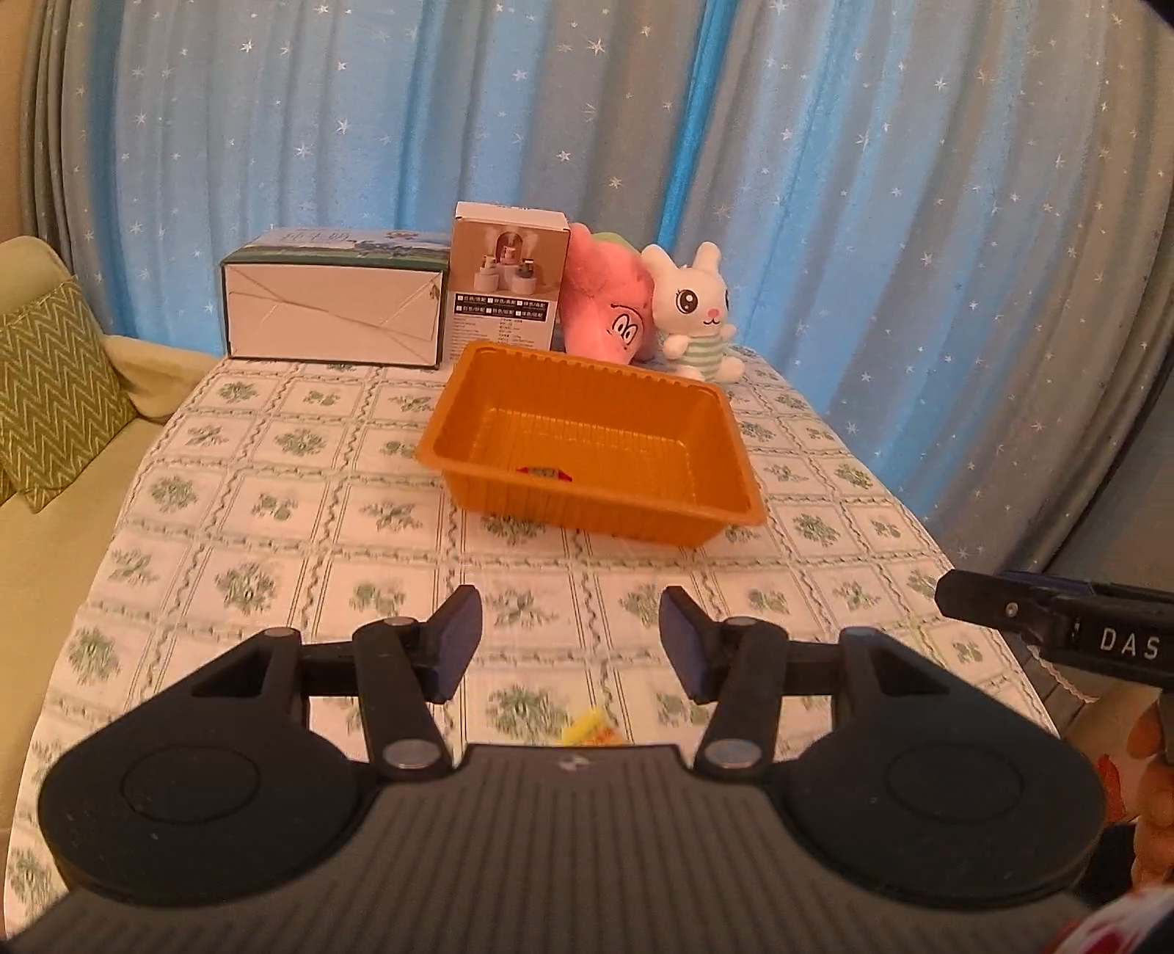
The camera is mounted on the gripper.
**Determine the physical width of the orange plastic tray seen at (x=532, y=435).
A) 2.5 inches
B) 10.8 inches
C) 6.7 inches
D) 4.1 inches**
B

**In terms of distance to the camera, which is greater: the orange plastic tray seen at (x=532, y=435) or the white bunny plush seen at (x=690, y=299)?
A) the orange plastic tray
B) the white bunny plush**
B

**Which is nearer in depth, the pink plush seen at (x=605, y=299) or the product box seen at (x=340, y=296)?
A) the pink plush
B) the product box**
B

